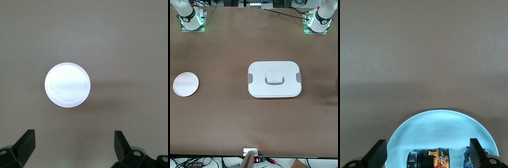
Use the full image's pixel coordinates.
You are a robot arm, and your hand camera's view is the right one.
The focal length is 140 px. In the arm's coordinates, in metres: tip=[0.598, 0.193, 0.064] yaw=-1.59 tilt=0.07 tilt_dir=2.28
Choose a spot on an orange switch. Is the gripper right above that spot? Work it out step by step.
Orange switch: pixel (434, 163)
Spot straight below the gripper: (434, 120)
Error right in the picture ≈ 0.001 m
Error up in the picture ≈ -0.060 m
Picture right, in the arm's axes = (cos(yaw), sin(yaw)) = (cos(-1.59), sin(-1.59)) = (-0.019, -1.000)
Picture up, in the arm's axes = (-sin(yaw), cos(yaw)) = (1.000, -0.019)
Move = error right * picture right + error up * picture up = 0.001 * (-0.019, -1.000) + (-0.060) * (1.000, -0.019) = (-0.060, 0.000) m
Goal = tip + move = (0.598, 0.193) + (-0.060, 0.000) = (0.538, 0.193) m
Distance to move = sqrt((-0.060)^2 + 0.000^2) = 0.060 m
Lined up (within 0.02 m)? 0.060 >= 0.02, so no
